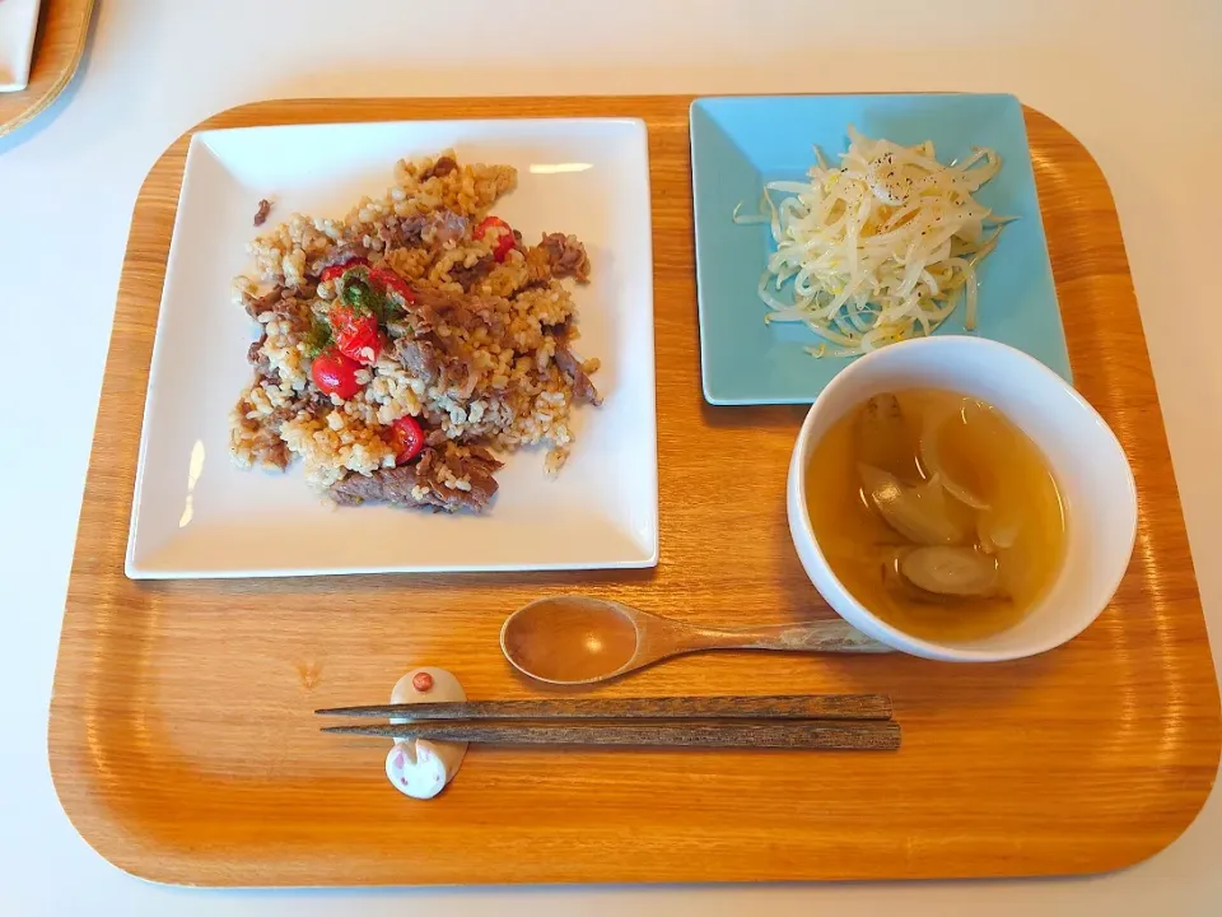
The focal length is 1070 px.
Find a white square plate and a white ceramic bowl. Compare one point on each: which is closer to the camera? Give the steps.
White square plate: at (363, 540), depth ≈ 43.1 cm
White ceramic bowl: at (1055, 438), depth ≈ 39.0 cm
Compare the depths: 39.0 < 43.1
Answer: white ceramic bowl
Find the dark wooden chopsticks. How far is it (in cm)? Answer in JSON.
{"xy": [643, 720], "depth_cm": 40.9}
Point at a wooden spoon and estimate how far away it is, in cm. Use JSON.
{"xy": [642, 637], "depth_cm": 42.0}
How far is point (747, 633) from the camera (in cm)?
42.1
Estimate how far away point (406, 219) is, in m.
0.463
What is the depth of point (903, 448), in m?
0.400
